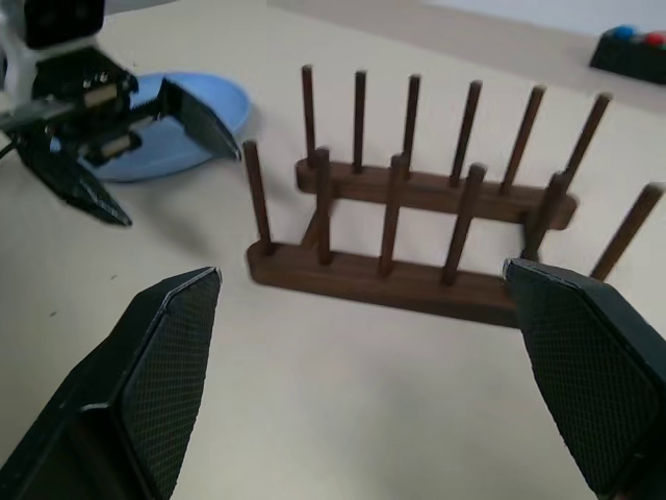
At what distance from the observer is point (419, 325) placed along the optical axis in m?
0.243

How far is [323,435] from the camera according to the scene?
0.644ft

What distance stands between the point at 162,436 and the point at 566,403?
0.239 ft

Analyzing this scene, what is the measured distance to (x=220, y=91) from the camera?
1.407 ft

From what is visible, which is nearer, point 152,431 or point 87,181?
point 152,431

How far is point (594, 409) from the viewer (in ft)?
0.227

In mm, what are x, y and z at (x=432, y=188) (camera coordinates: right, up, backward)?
(81, 47, -318)

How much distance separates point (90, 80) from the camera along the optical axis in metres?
0.226

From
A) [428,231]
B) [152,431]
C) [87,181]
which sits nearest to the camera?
[152,431]

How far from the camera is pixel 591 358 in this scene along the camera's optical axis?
0.070 metres

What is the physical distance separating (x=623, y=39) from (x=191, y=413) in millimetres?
639

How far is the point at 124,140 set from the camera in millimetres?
262

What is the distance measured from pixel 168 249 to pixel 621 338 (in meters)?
0.276

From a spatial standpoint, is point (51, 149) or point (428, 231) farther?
point (428, 231)

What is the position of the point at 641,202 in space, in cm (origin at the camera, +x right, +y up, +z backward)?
(14.4, 2.1, -18.7)

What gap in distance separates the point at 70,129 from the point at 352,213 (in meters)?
0.193

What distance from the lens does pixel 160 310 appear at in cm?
7.1

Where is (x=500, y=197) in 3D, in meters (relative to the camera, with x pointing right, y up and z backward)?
(0.127, 0.038, -0.302)

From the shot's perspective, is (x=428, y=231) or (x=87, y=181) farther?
(x=428, y=231)

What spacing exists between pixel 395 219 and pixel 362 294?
0.054 metres

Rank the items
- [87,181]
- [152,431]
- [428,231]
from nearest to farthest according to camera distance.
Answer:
[152,431], [87,181], [428,231]

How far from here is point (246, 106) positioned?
398mm
